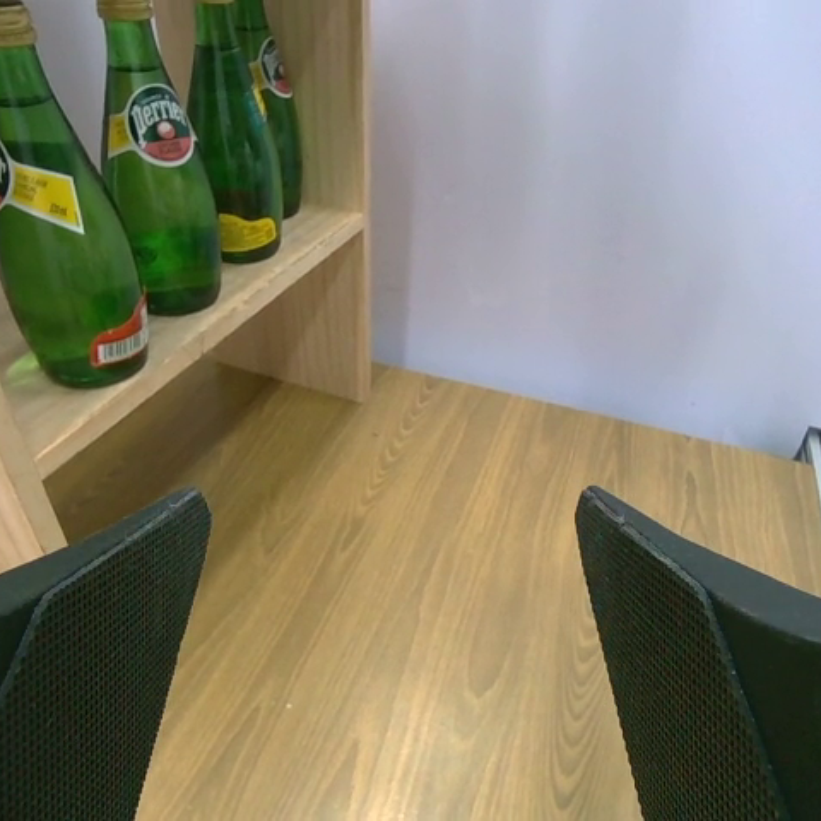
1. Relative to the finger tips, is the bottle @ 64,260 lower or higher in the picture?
Higher
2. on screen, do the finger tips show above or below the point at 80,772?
Above
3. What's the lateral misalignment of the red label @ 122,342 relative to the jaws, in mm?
Left 157 mm
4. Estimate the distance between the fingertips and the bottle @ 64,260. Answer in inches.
About 10.5 in
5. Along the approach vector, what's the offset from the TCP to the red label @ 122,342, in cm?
About 18.9 cm
